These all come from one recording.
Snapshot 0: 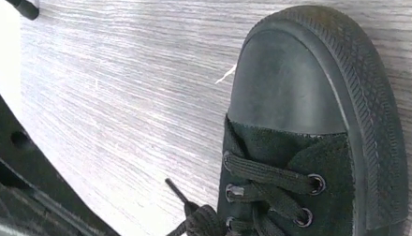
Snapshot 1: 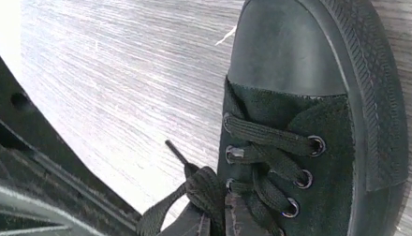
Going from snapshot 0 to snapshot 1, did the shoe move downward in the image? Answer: no
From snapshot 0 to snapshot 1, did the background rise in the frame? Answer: yes
